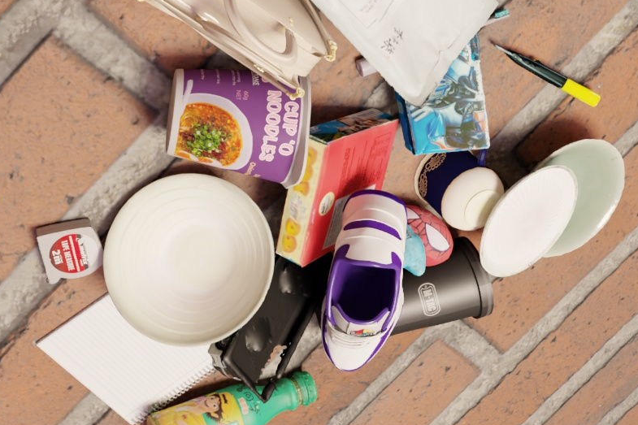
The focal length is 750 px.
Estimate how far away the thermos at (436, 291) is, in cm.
93.6
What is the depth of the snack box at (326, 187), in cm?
80.5
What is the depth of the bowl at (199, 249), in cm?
78.5
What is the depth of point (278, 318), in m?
0.79
